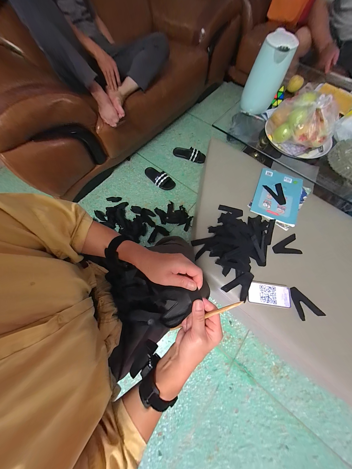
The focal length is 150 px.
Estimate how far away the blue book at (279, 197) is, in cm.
65.4
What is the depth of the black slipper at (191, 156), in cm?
110.7
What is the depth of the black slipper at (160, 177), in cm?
104.4
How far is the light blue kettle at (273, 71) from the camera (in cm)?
68.1
